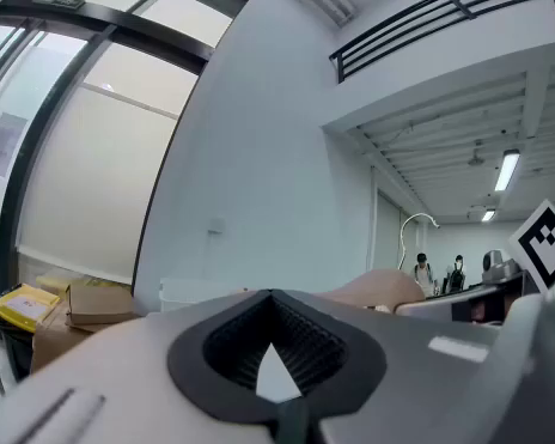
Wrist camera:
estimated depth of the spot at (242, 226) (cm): 113.6
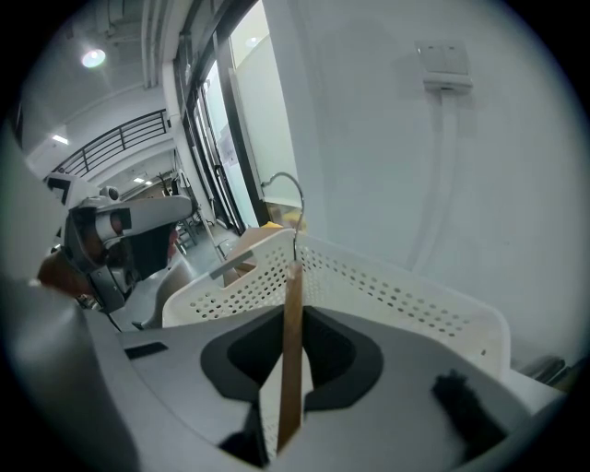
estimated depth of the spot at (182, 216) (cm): 12.5
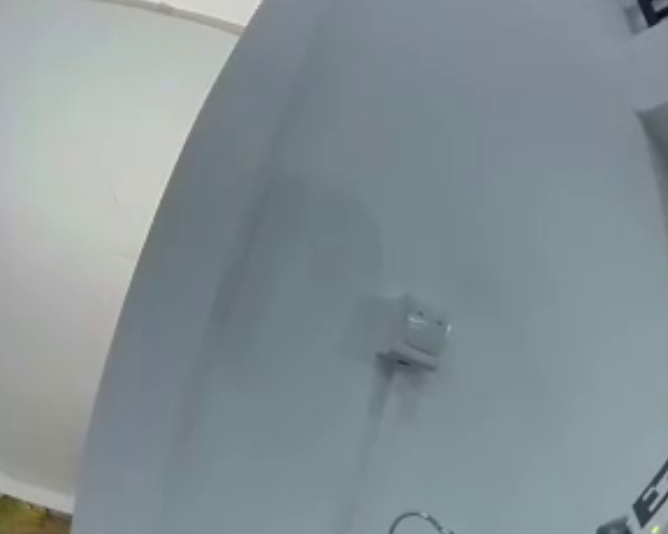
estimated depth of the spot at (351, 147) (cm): 52.4
